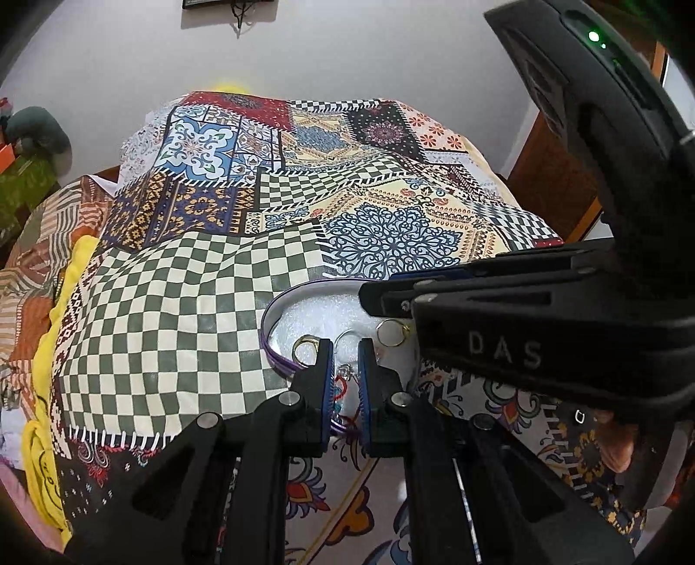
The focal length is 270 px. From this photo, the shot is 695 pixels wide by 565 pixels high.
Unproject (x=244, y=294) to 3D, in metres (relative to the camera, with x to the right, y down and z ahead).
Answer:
(-0.077, 0.011, 0.188)

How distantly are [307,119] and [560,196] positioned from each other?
1755 mm

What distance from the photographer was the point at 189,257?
0.20 meters

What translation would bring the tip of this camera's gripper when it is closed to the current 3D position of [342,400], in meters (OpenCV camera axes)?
(-0.003, 0.031, 0.006)

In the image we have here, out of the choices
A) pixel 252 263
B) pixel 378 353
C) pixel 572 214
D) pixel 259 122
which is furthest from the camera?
pixel 572 214

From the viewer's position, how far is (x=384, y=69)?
3.404 feet

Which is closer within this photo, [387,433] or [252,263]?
[387,433]

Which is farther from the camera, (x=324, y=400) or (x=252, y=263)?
(x=252, y=263)

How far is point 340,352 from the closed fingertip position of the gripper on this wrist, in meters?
0.03

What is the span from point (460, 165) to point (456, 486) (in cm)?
61.5

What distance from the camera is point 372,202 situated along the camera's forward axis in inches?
11.06

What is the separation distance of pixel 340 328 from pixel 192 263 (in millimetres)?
139

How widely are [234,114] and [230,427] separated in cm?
51.2

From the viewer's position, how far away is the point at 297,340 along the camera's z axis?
15.7cm

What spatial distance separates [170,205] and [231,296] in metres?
0.19

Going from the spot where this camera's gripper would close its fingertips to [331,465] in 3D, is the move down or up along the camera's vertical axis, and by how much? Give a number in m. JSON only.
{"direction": "down", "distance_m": 0.074}

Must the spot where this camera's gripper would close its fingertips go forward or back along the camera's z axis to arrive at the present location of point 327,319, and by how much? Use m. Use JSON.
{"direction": "forward", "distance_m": 0.039}

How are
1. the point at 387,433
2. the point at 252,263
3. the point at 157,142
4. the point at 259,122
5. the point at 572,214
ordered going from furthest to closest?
1. the point at 572,214
2. the point at 259,122
3. the point at 157,142
4. the point at 252,263
5. the point at 387,433

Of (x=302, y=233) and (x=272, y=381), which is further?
(x=302, y=233)

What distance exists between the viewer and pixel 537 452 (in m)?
0.11

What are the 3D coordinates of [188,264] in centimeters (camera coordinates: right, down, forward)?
(-13.4, -1.3, 19.6)

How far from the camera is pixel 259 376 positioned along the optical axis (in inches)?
6.31

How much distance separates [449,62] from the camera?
104.9 cm

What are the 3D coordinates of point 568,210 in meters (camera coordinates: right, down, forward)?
(1.467, -0.467, 1.290)

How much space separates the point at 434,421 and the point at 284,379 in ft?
0.39

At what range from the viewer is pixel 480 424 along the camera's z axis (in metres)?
0.06

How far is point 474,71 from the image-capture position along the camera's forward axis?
1106 millimetres
